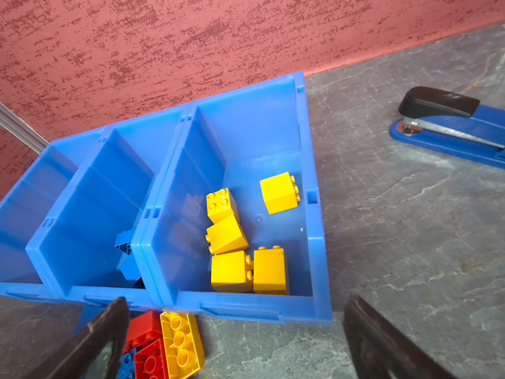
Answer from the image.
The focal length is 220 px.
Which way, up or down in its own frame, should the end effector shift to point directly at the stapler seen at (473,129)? Up
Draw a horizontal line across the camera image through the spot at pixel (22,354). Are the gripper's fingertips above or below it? Above
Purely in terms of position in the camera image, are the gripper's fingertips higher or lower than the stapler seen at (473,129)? Lower
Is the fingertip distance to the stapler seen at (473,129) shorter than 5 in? No
